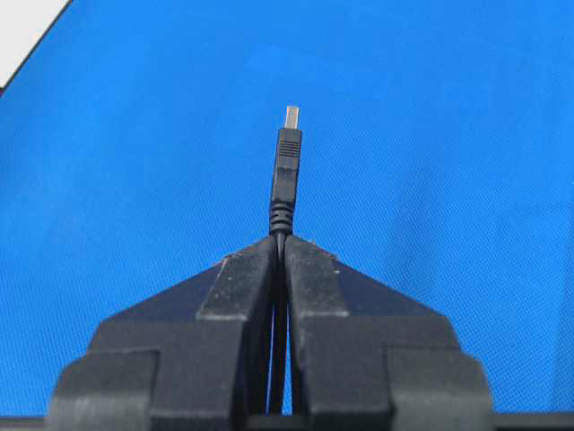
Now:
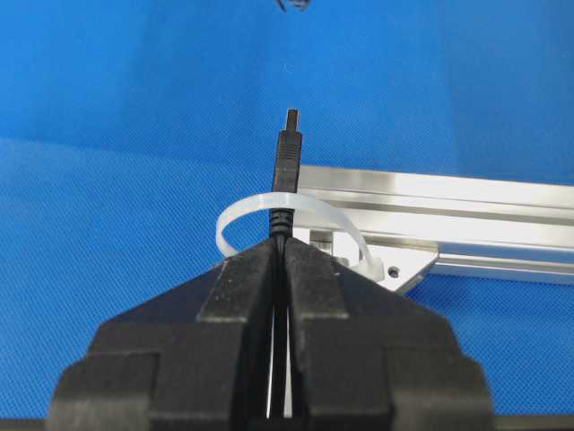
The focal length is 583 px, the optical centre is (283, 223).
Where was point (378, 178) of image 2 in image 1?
out of view
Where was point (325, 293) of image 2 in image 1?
on the gripper
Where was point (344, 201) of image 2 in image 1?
out of view
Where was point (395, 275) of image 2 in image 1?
out of view
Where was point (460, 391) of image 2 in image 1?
on the gripper
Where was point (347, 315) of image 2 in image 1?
on the gripper
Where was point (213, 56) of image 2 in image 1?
out of view
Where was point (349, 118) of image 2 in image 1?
out of view
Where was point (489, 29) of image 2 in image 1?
out of view
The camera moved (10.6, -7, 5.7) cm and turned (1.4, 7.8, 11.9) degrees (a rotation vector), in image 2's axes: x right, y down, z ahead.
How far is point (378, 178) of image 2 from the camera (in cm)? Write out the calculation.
Same point in image 1: out of view, so can't triangulate
Depth by eye ≈ 21.7 cm
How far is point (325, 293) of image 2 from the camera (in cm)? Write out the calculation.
Same point in image 1: it moves with the camera, so can't triangulate
Depth by eye ≈ 10.7 cm
